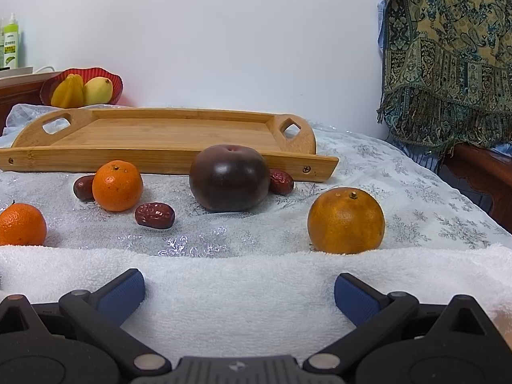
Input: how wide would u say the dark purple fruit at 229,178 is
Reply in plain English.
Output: I'd estimate 6.3 cm.
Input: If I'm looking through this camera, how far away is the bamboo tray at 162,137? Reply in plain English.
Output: About 37.3 cm from the camera.
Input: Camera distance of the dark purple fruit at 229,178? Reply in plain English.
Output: Around 21.7 cm.
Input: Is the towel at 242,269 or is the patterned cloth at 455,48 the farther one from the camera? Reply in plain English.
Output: The patterned cloth sits farther back.
